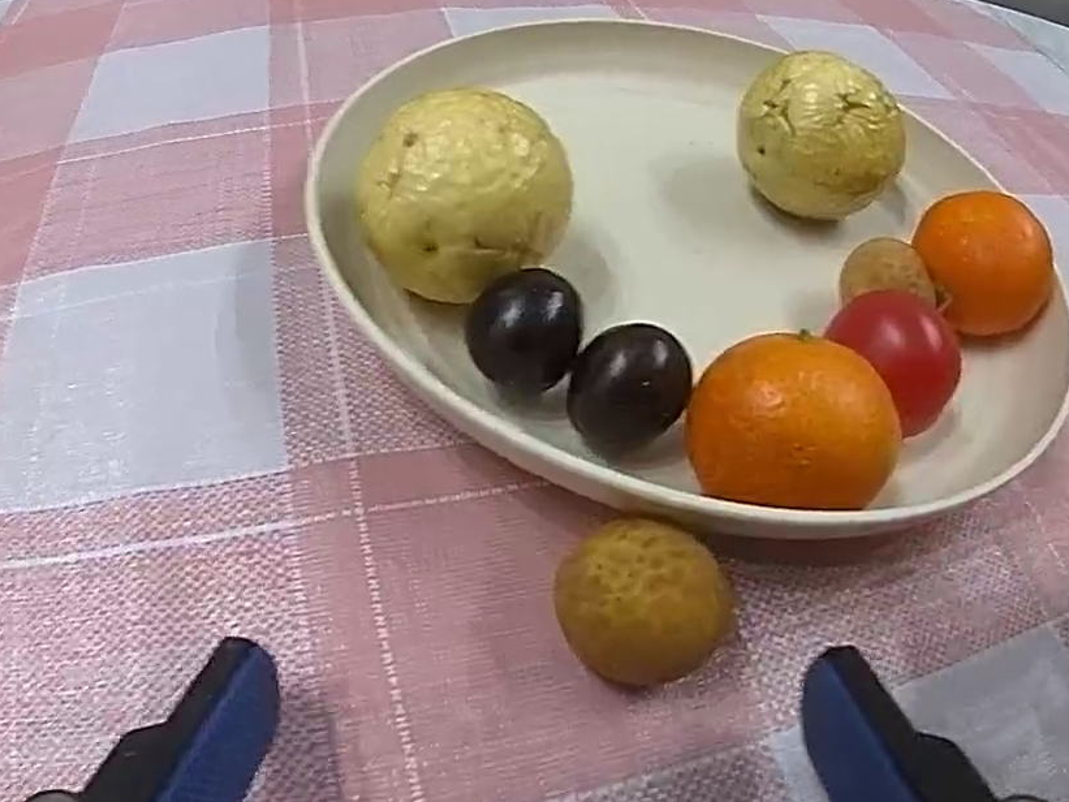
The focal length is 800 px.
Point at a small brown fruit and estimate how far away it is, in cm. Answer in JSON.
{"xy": [643, 603], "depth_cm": 11.8}
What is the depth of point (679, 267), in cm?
20.0
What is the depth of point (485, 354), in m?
0.152
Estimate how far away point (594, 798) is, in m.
0.121
